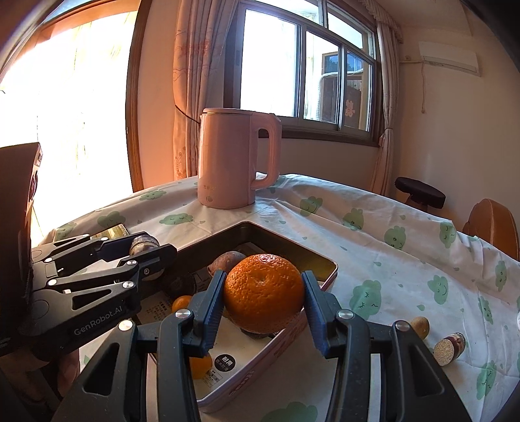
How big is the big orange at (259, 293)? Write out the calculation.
Real span ≈ 4.2 cm
Endpoints: (223, 293), (304, 293)
Apparent span = 304 − 223 = 81 px
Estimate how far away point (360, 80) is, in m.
1.552
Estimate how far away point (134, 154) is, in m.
0.849
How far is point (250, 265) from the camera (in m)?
0.107
